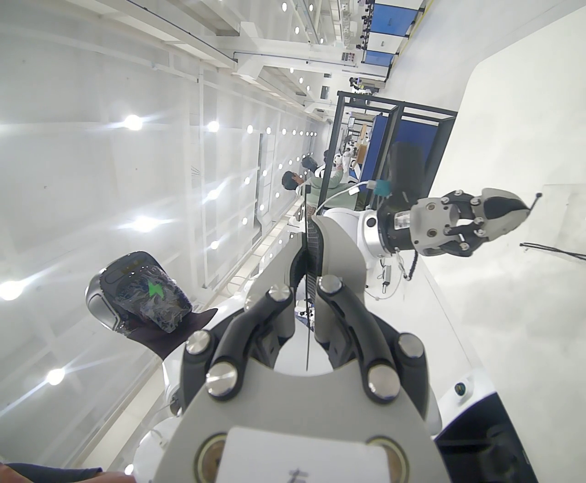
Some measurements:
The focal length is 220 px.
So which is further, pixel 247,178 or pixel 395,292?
Ranking pixel 247,178 and pixel 395,292 by depth, the farther comes out as pixel 247,178.
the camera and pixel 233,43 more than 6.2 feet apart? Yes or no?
yes
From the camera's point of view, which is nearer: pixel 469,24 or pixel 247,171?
Comparing pixel 469,24 with pixel 247,171, the nearer to the camera is pixel 469,24.
